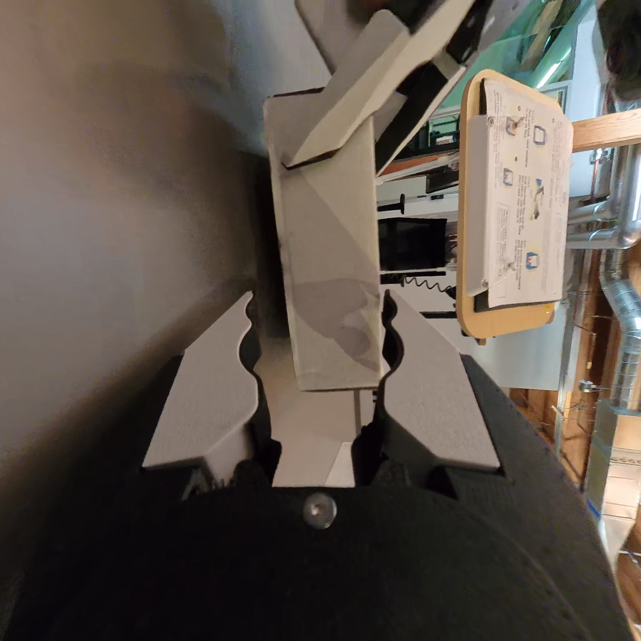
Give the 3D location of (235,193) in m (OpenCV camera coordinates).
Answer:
(-0.047, -0.070, 0.154)

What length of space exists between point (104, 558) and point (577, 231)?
4.400 meters

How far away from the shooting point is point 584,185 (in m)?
3.033

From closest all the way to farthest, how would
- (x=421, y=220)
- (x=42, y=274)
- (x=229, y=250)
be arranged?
(x=42, y=274) → (x=229, y=250) → (x=421, y=220)

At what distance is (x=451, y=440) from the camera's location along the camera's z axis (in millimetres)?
65

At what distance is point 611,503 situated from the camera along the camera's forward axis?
276.2 centimetres

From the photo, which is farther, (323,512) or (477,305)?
(477,305)

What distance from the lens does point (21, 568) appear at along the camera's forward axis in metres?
0.070

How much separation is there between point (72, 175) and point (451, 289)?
214.5 centimetres

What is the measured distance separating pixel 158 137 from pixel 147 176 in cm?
1.8

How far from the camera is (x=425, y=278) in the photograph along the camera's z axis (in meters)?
3.266

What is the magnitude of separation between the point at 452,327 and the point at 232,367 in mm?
4619

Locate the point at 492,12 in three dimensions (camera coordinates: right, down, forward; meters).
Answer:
(0.080, -0.143, 0.127)

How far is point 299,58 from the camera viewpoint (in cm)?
24.0

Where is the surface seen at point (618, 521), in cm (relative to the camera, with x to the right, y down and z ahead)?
(300.9, 202.7, 279.3)

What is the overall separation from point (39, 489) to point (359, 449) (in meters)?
0.286

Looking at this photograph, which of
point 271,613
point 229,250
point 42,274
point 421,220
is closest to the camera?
point 271,613

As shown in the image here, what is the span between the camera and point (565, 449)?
4.296 m

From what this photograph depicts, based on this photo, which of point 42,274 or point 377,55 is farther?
point 377,55

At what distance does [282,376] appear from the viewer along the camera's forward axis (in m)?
0.208

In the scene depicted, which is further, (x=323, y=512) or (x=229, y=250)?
(x=229, y=250)

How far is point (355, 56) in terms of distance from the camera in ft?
0.347

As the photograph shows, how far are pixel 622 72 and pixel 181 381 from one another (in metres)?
0.226
